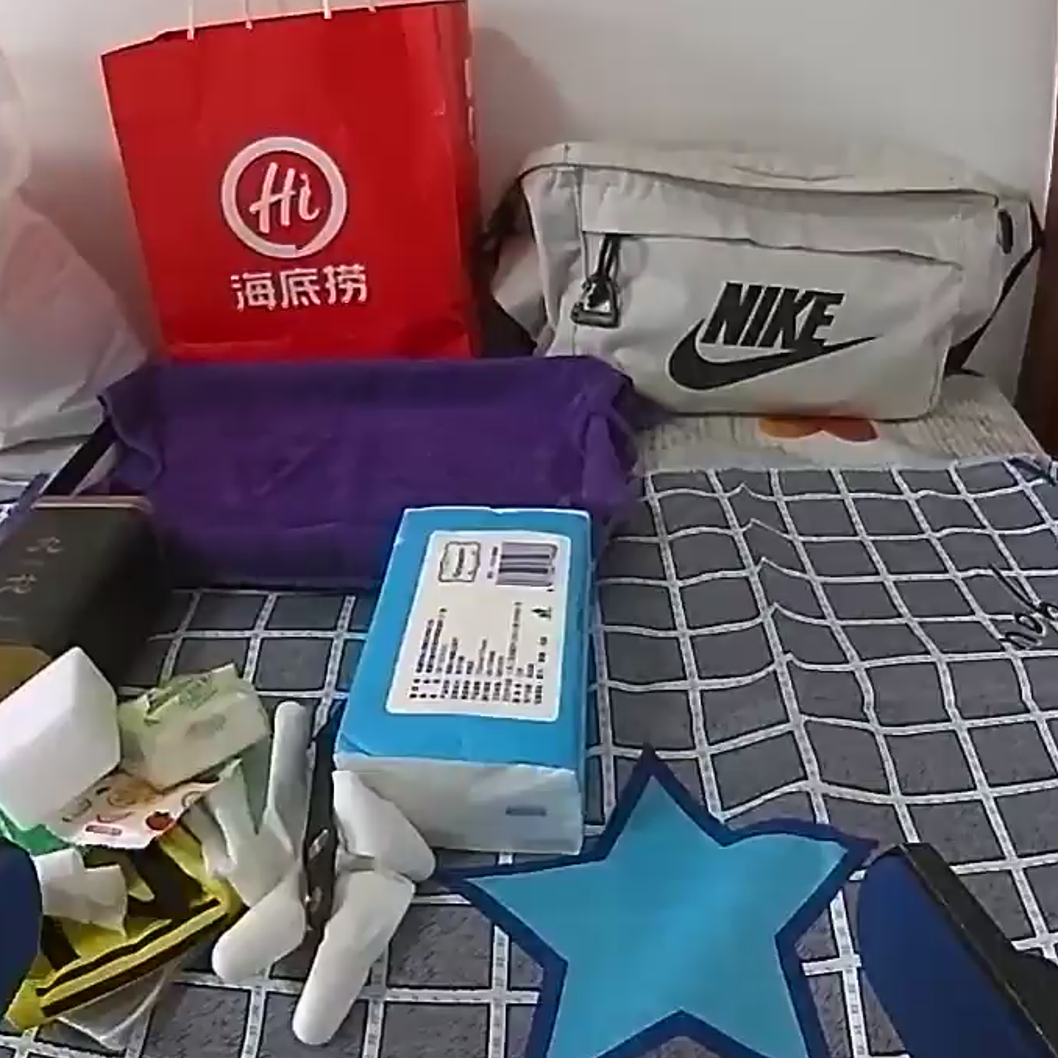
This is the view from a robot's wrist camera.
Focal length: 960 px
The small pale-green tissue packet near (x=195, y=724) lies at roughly 36.2cm from the camera.
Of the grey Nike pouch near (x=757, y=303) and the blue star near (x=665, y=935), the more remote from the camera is the grey Nike pouch.
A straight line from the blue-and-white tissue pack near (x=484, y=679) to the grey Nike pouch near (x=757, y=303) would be 36.0cm long.
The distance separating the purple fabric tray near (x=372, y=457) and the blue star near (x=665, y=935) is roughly 37.5cm.
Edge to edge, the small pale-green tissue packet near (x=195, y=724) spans 4.0cm.
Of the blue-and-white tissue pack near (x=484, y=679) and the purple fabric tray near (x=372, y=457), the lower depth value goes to the blue-and-white tissue pack.
